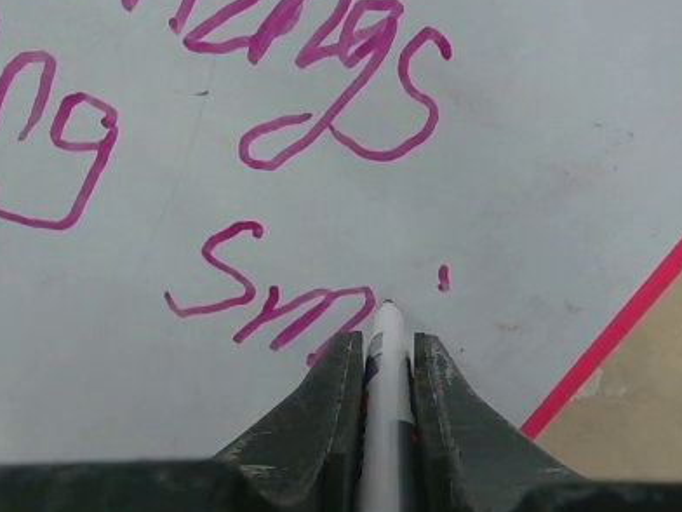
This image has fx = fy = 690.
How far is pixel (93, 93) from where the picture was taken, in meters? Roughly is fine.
0.16

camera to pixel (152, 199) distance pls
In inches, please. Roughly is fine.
7

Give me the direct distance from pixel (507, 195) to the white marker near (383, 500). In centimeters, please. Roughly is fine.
9

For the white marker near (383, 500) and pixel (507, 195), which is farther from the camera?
pixel (507, 195)

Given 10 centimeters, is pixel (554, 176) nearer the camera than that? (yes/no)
No

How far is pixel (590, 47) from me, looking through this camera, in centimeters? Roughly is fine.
14

